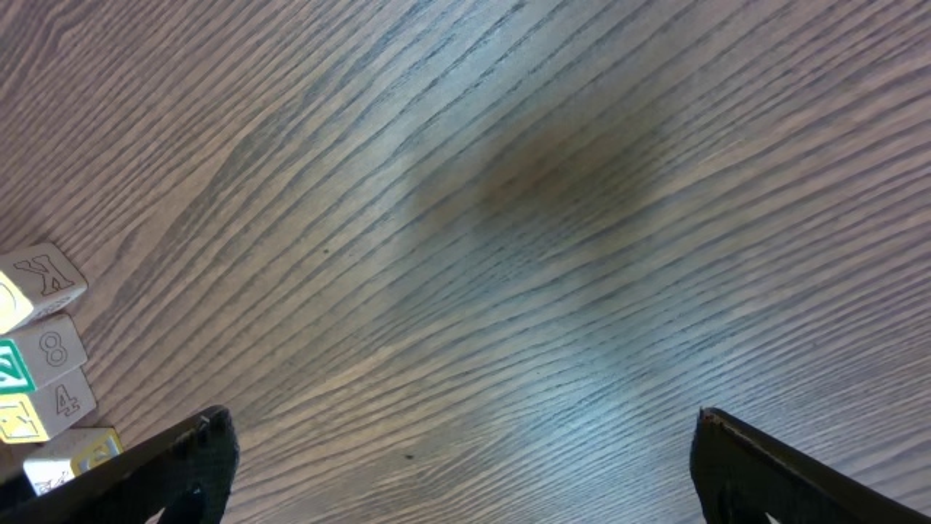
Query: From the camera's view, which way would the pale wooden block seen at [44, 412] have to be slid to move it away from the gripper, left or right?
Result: left
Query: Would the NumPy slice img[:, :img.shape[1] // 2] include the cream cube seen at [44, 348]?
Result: yes
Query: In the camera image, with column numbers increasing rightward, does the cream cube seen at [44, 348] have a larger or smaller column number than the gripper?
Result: smaller
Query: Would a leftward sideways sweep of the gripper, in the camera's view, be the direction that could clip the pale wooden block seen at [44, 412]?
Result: yes
